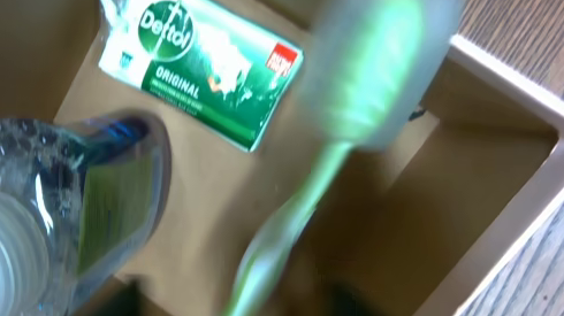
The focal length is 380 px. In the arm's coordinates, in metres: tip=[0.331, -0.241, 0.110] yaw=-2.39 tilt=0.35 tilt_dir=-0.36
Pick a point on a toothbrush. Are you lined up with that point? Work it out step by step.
Toothbrush: at (387, 37)
Where the gripper would land: (269, 192)
Gap right in the image ≈ 0.037 m
Gap up in the image ≈ 0.066 m
Image right, in the arm's axes = (cos(yaw), sin(yaw)) = (cos(-2.39), sin(-2.39)) = (-0.731, -0.683)
Image up, in the arm's axes = (-sin(yaw), cos(yaw)) = (0.683, -0.731)
Move = gap right · image right + gap up · image up = 0.037 · (-0.731, -0.683) + 0.066 · (0.683, -0.731) = (0.018, -0.074) m
Goal = tip + move = (0.331, -0.241) + (0.018, -0.074) = (0.349, -0.315) m
Distance to move = √(0.018² + (-0.074)²) = 0.076 m
Lined up (within 0.02 m)? 0.076 ≥ 0.02, so no
